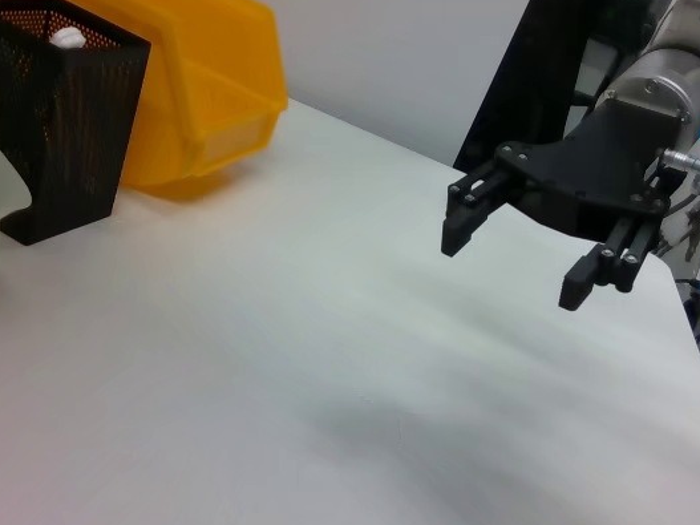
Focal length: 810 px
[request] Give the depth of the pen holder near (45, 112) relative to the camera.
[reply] The camera sees the pen holder near (45, 112) at a depth of 39.9 centimetres.
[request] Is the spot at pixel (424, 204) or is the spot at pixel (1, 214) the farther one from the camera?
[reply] Comparing the spot at pixel (1, 214) and the spot at pixel (424, 204), the more distant object is the spot at pixel (424, 204).
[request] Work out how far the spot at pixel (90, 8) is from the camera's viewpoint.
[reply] The spot at pixel (90, 8) appears at a camera distance of 48.3 centimetres.
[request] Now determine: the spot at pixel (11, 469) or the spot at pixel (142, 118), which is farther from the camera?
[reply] Of the spot at pixel (11, 469) and the spot at pixel (142, 118), the more remote from the camera is the spot at pixel (142, 118).
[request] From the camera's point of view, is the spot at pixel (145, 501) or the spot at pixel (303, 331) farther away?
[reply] Measured from the camera, the farther of the spot at pixel (303, 331) and the spot at pixel (145, 501) is the spot at pixel (303, 331).
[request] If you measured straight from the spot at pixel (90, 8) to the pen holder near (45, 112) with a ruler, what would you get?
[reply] The direct distance between the spot at pixel (90, 8) and the pen holder near (45, 112) works out to 11.5 centimetres.
